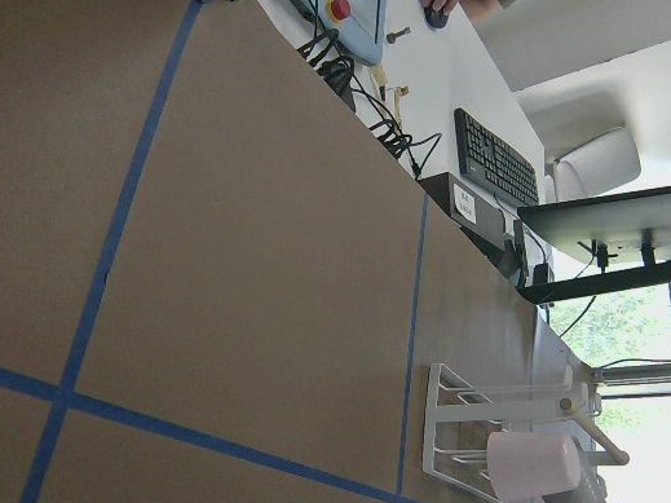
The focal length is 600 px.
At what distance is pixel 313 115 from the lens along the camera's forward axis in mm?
635

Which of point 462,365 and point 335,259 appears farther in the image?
point 462,365

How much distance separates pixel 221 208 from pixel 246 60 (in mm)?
153

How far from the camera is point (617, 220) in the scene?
39.51 inches

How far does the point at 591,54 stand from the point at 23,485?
2317mm

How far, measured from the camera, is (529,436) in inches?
25.44

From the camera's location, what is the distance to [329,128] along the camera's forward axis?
0.65 meters

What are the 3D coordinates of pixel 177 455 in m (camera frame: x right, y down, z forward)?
(-0.111, 0.144, 0.422)

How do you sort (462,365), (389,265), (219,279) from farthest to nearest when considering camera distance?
(462,365)
(389,265)
(219,279)

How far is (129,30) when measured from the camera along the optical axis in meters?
0.46

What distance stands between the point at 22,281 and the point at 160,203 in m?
0.12

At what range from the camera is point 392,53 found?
3.427 ft

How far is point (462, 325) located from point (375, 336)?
0.744 ft

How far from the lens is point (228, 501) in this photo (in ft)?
1.48

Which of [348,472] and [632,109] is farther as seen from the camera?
[632,109]

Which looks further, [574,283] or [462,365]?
[574,283]

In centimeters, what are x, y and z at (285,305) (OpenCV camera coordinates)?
(-4.5, 4.9, 54.4)

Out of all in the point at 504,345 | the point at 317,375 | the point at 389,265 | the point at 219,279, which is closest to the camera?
the point at 219,279

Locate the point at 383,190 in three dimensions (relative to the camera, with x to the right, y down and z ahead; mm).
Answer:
(58, -73, 726)

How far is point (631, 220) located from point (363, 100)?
1.620 ft

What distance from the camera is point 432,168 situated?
1.09 metres

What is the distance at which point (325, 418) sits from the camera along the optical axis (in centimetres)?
56.1

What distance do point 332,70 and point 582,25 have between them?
1.86 m
